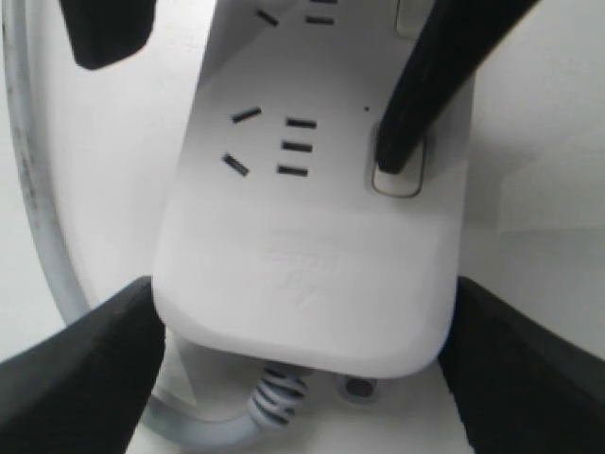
Operator: What distance separates the spot at pixel (526, 52) from the camera (centimeters)? Format: JSON
Robot: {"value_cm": 14.7}
Operator: Is the spot at pixel (496, 360) more remote from the camera than the spot at pixel (27, 338)? Format: JSON
Robot: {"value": false}
Operator: please estimate depth for the spot at pixel (133, 396)
Give it in centimeters. Format: JSON
Robot: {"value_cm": 8.2}
Operator: For this image, determine the depth of the spot at pixel (37, 394). Give it in centimeters. Format: JSON
Robot: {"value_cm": 6.6}
